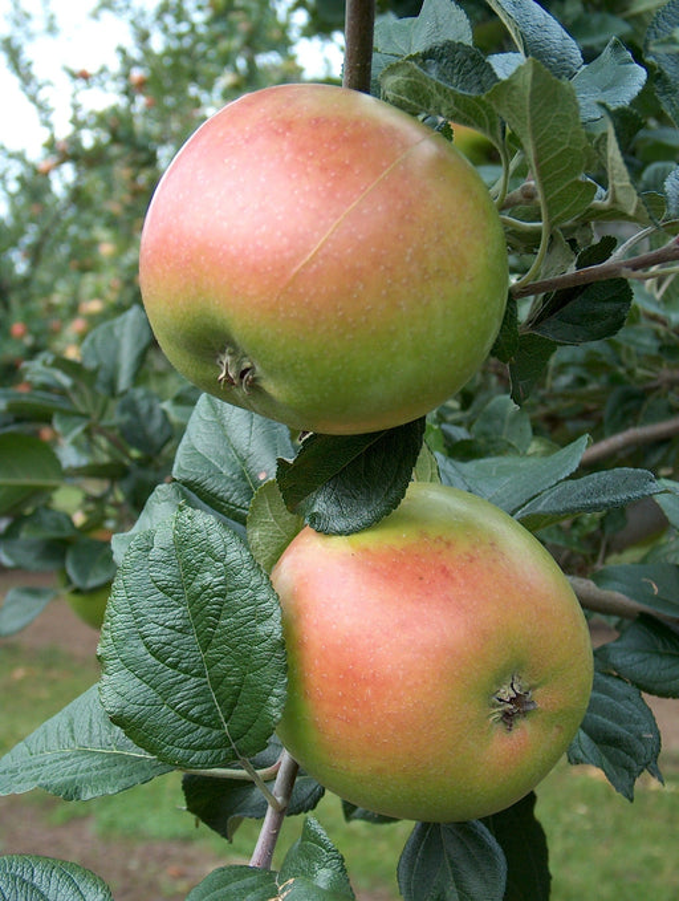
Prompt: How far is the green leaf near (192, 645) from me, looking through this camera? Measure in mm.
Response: Roughly 339 millimetres.

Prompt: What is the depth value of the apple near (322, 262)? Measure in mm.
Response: Roughly 289 millimetres.

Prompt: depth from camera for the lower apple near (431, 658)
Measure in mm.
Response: Roughly 321 millimetres.

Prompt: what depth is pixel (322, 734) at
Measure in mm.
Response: Roughly 330 millimetres.

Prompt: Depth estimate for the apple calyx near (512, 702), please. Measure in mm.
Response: Roughly 329 millimetres.

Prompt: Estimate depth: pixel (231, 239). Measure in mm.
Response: Roughly 293 millimetres.

